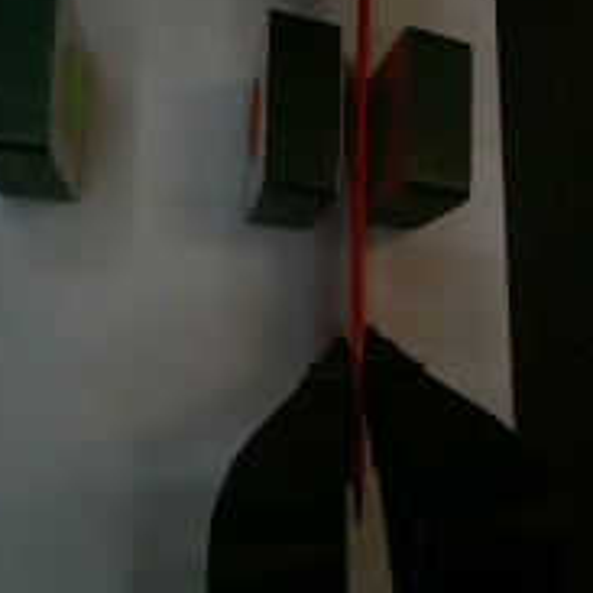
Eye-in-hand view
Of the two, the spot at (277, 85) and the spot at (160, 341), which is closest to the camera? The spot at (277, 85)
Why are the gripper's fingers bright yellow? They aren't yellow; the gripper's fingers are black.
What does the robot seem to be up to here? Gripping a thin object
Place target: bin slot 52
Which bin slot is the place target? Slot 52
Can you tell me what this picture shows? A dim view of a black gripper around a thin red stick-like object, with three dark green blocks on a pale surface.
